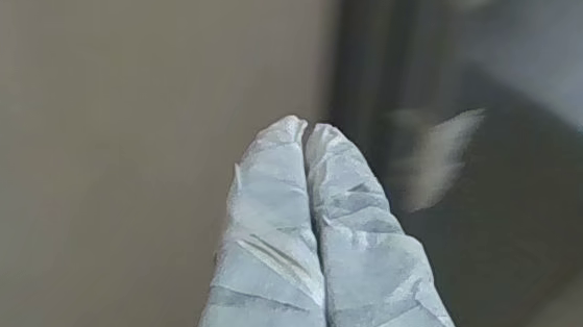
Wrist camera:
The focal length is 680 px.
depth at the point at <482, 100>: 49.6 cm
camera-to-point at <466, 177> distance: 55.7 cm
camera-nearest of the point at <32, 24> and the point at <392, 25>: the point at <32, 24>
